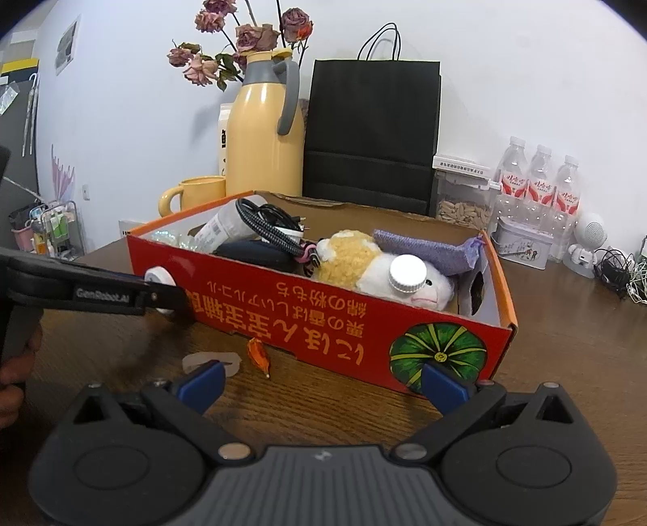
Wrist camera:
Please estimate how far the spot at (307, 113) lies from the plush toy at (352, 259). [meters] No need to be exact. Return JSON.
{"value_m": 0.45}

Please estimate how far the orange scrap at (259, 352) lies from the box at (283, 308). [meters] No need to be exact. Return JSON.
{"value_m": 0.04}

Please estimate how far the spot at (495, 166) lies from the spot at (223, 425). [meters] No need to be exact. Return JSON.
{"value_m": 0.64}

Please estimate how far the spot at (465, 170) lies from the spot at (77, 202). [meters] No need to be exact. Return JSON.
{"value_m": 1.85}

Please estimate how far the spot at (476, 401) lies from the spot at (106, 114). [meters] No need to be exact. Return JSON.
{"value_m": 1.51}

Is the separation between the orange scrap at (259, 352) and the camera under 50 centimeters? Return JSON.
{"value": true}

